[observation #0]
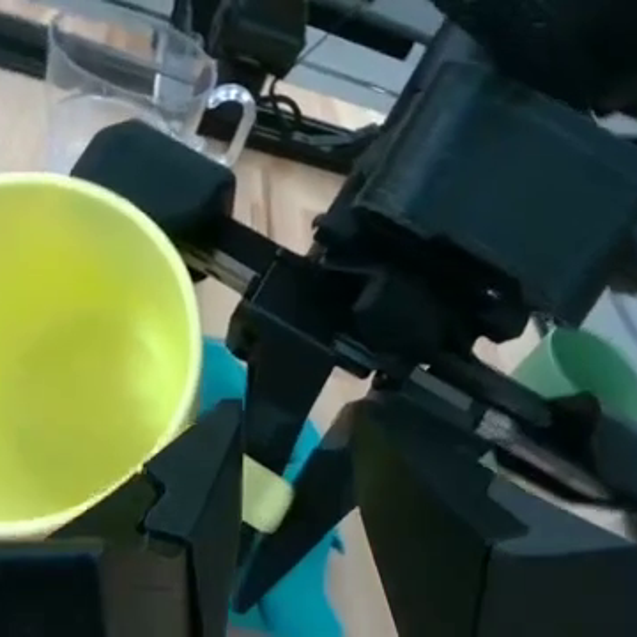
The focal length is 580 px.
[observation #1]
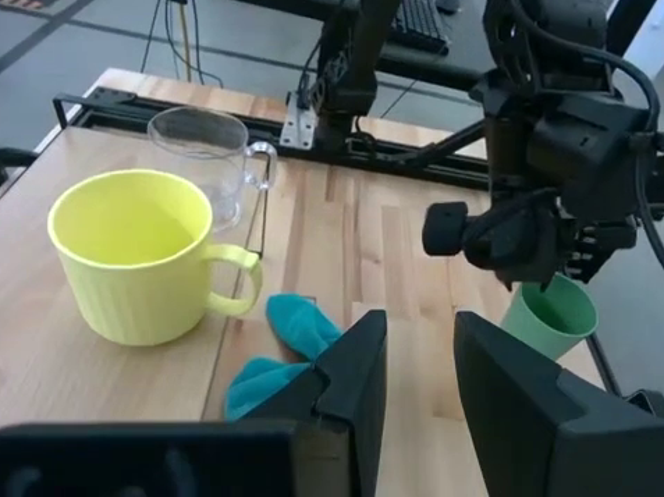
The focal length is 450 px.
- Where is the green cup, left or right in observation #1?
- right
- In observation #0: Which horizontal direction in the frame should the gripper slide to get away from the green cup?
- left
